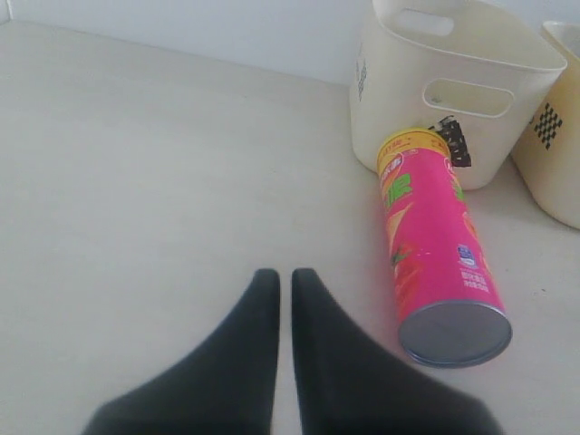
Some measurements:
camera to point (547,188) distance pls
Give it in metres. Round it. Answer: Around 0.46 metres.
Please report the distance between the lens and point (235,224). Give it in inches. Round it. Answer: Close to 15 inches.
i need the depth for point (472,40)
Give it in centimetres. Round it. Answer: 58 centimetres from the camera.
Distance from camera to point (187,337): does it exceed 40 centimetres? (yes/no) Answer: no
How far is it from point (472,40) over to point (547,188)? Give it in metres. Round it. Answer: It's about 0.23 metres.
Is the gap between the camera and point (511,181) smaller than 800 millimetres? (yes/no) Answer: yes
